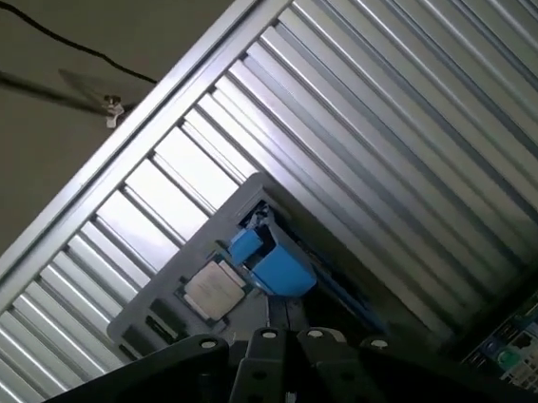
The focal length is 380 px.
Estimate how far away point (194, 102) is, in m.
0.33
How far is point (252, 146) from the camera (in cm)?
33.1
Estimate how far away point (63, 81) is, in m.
1.11
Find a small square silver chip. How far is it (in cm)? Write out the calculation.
Location: (213, 290)
Opposite edges: (193, 310), (235, 272)
Size in the image = √((235 − 193)² + (310 − 272)²) = 57 px
Real size ≈ 4.9 cm
Depth = focal length × real size ÷ size in the image = 380 × 4.9 ÷ 57 = 32.7 cm
